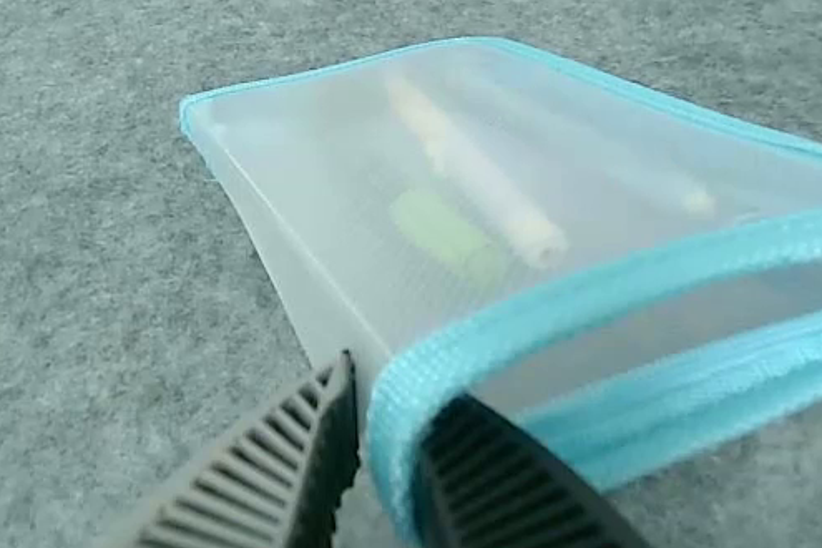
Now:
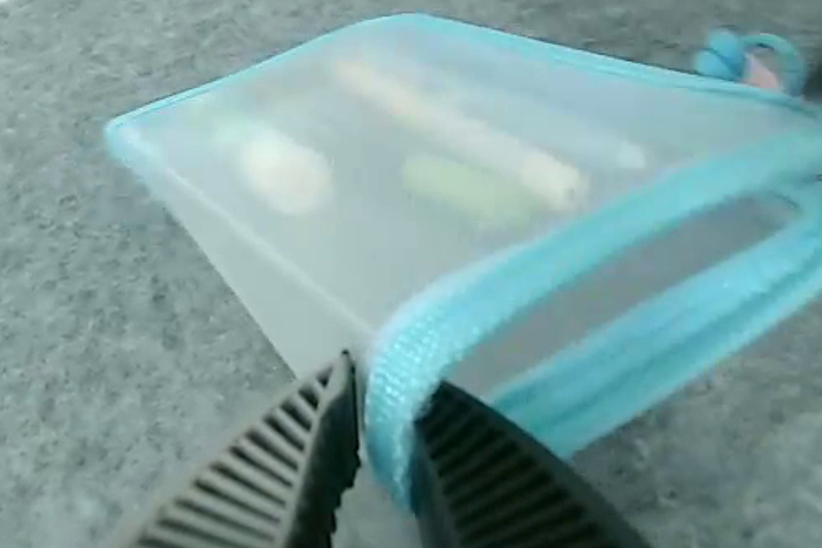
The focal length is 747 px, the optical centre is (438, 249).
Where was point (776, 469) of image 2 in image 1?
out of view
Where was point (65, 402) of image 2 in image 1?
[150, 336]
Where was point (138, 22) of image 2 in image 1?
out of view
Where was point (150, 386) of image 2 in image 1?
[236, 338]
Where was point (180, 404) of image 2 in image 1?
[262, 362]
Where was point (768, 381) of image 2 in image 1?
out of view
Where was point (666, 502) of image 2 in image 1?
out of view
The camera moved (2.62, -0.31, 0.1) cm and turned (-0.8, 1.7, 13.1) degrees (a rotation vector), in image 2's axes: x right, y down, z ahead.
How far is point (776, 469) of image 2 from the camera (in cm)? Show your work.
In image 1: out of view, so can't triangulate
Estimated depth ≈ 18.8 cm
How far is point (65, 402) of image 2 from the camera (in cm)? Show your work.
In image 1: (150, 336)
Lens distortion: small
With the camera's turn undone = (150, 336) rotated by (0.8, -1.7, -13.1) degrees = (152, 393)
Shift in x = 152 − 65 = 87 px
Pixels from centre = 152 − 438 = -286 px
Depth = (focal length × move right − pixels from centre × move ahead) / shift = (747 × 2.62 − (-286) × 0.1) / 87 = (1957.14 − (-28.6)) / 87 = 1985.74 / 87 = 22.8 cm
